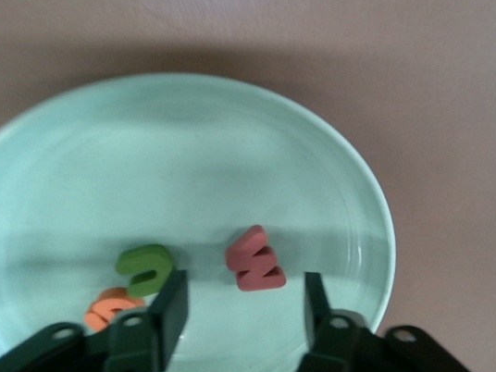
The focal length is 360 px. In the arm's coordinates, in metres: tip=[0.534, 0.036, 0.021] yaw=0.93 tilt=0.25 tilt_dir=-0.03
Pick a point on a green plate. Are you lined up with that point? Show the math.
Green plate: at (175, 161)
Spot straight below the gripper: (245, 271)
Gap right in the image ≈ -0.029 m
Gap up in the image ≈ 0.057 m
Image right, in the arm's axes = (cos(yaw), sin(yaw)) = (cos(0.93), sin(0.93)) = (0.598, 0.802)
Image up, in the arm's axes = (-sin(yaw), cos(yaw)) = (-0.802, 0.598)
Move = gap right × image right + gap up × image up = -0.029 × (0.598, 0.802) + 0.057 × (-0.802, 0.598) = (-0.063, 0.011) m
Target = tip + move = (0.534, 0.036) + (-0.063, 0.011) = (0.471, 0.047) m
Length of the move = √((-0.063)² + 0.011²) = 0.064 m
Lined up (within 0.02 m)? 0.064 ≥ 0.02, so no
